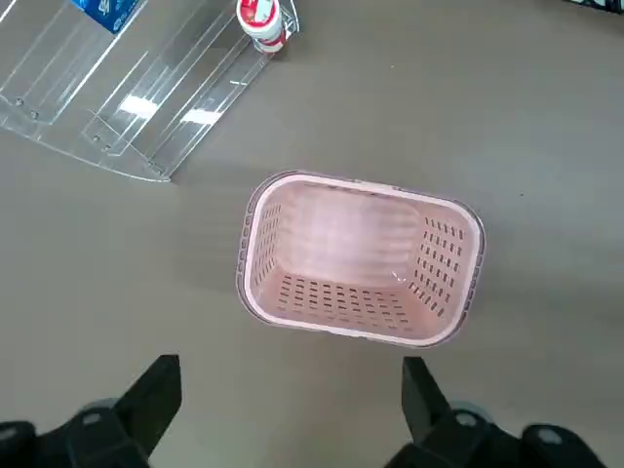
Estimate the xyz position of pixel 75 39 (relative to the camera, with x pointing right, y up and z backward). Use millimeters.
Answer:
(-362, 304, -569)

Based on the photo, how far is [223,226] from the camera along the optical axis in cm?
63.6

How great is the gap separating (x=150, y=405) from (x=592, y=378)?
2.768 feet

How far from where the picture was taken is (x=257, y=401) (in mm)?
698

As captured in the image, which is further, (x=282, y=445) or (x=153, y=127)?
(x=282, y=445)

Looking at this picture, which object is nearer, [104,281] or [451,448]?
[451,448]

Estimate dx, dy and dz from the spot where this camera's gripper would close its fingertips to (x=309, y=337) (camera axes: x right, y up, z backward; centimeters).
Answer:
(0.1, -12.5, -52.0)

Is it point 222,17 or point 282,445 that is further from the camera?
point 282,445

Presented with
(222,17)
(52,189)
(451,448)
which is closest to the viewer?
(451,448)

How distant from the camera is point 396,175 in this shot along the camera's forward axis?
0.624 meters

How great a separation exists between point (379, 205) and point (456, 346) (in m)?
0.299

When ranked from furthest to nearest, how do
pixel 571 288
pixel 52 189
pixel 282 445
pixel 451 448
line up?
pixel 282 445 > pixel 571 288 > pixel 52 189 > pixel 451 448

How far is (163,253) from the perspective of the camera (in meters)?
0.642

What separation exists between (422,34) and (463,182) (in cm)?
24.2

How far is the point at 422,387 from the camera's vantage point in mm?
114

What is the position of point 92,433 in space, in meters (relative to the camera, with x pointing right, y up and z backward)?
(-0.054, -0.047, -0.091)

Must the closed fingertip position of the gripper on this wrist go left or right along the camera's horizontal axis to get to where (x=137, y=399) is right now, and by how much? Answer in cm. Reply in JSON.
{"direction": "left", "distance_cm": 4.3}

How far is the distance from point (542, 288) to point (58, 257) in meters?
0.842

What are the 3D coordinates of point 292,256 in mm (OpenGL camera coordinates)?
(-37, -30, -642)

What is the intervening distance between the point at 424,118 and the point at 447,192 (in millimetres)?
127

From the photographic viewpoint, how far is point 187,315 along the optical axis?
664 mm

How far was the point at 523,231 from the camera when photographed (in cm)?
64.6

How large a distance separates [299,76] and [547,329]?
2.028 ft

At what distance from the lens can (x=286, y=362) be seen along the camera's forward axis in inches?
26.91

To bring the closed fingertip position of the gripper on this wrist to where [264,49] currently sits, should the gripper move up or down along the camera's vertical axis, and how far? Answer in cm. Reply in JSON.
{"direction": "up", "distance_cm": 32.3}

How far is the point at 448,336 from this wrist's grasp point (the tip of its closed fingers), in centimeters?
39.0

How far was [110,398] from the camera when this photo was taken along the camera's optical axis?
0.691 metres
